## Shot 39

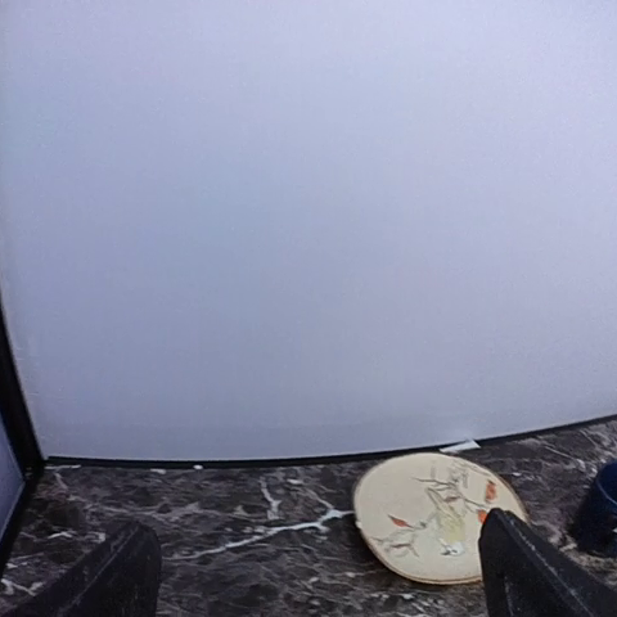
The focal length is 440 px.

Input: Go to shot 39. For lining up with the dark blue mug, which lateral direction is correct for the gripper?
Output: Right.
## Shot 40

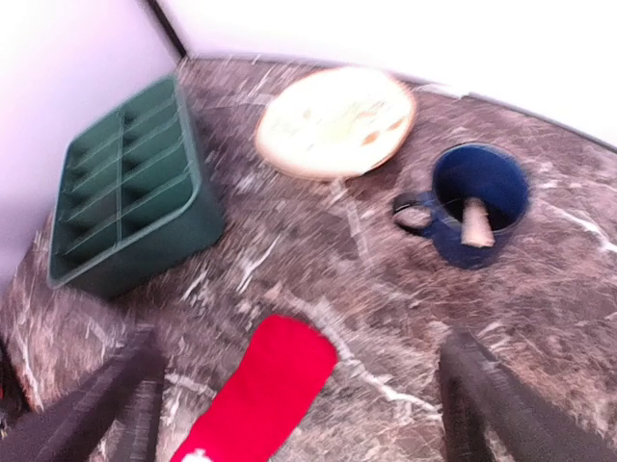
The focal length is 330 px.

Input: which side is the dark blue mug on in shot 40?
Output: Right.
